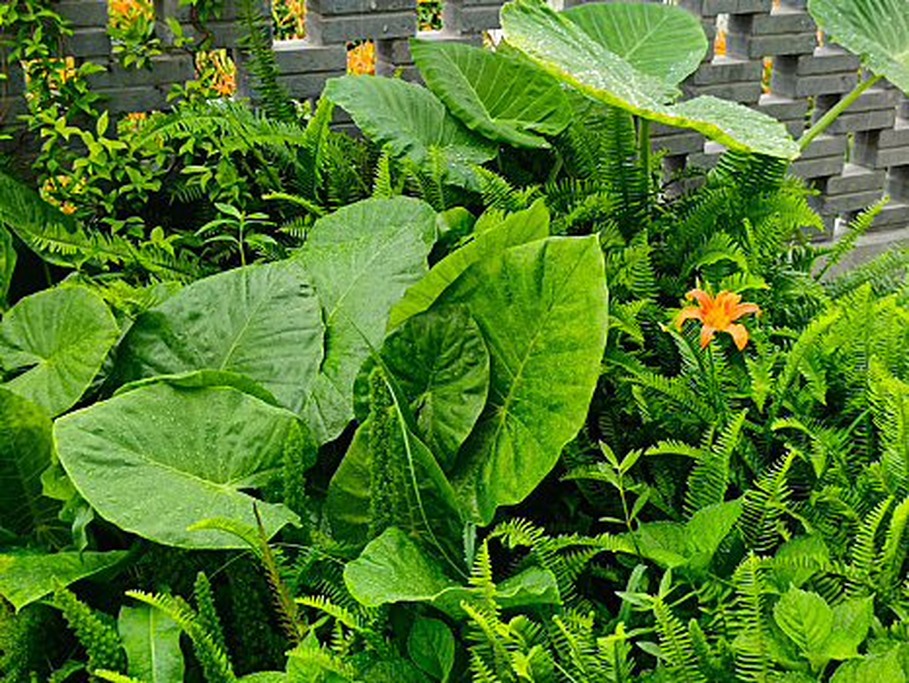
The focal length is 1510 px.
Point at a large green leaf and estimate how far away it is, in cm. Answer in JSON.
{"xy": [531, 363], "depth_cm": 202.4}
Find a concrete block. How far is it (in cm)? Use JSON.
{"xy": [359, 26], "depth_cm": 304.8}
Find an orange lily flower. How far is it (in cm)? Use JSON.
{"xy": [716, 315], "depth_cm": 213.7}
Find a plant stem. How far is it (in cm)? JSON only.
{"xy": [644, 155], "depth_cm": 256.2}
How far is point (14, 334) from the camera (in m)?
2.157
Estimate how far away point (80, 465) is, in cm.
189.5
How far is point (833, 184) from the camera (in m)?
3.711
